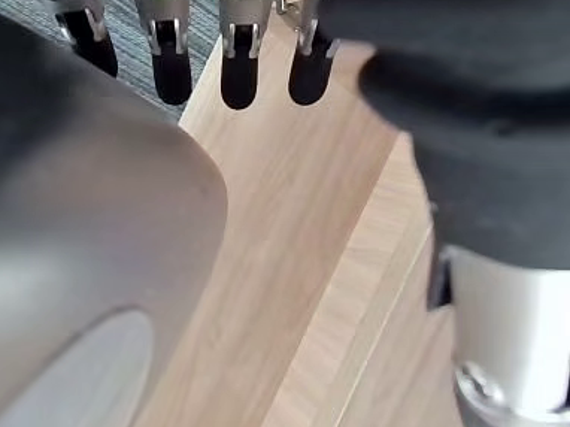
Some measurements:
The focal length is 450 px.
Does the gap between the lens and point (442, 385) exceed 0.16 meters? Yes.
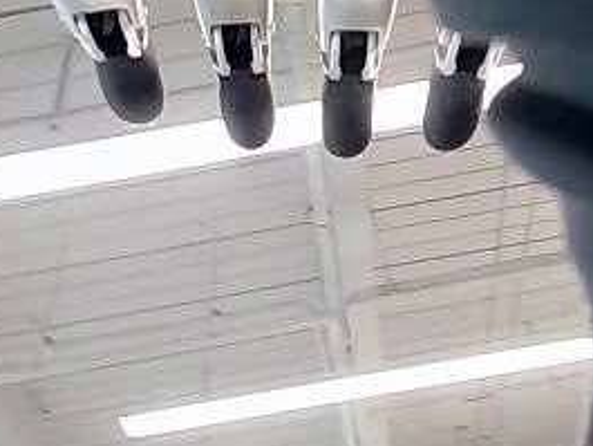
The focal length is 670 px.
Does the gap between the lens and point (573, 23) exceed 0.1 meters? No.
